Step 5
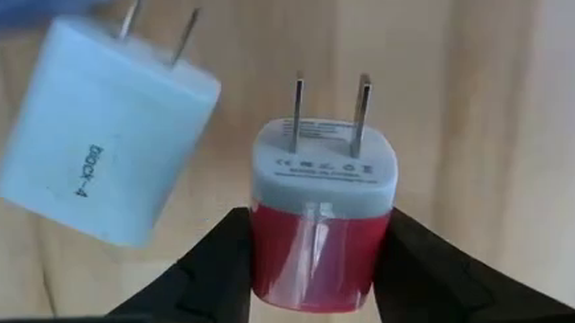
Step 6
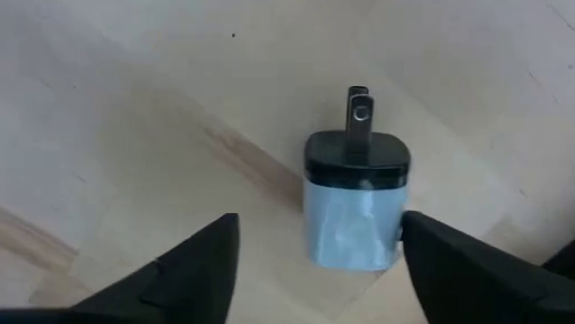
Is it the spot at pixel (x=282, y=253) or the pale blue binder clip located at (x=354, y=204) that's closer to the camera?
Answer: pale blue binder clip located at (x=354, y=204)
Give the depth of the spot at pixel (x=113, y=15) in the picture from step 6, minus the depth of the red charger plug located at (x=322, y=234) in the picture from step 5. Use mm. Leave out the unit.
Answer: 30
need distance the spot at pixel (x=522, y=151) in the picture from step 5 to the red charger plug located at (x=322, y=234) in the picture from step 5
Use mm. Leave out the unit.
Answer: 90
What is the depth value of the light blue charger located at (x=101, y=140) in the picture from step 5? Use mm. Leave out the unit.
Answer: 96
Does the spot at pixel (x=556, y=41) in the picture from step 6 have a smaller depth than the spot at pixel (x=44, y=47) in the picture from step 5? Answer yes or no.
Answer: no
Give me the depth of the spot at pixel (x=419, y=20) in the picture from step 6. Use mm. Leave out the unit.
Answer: 114
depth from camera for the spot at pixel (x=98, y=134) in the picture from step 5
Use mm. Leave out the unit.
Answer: 96
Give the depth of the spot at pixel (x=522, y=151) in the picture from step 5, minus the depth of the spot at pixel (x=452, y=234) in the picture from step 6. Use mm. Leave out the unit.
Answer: 52
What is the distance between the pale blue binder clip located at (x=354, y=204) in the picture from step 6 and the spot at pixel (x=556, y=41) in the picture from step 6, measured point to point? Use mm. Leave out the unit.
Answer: 85
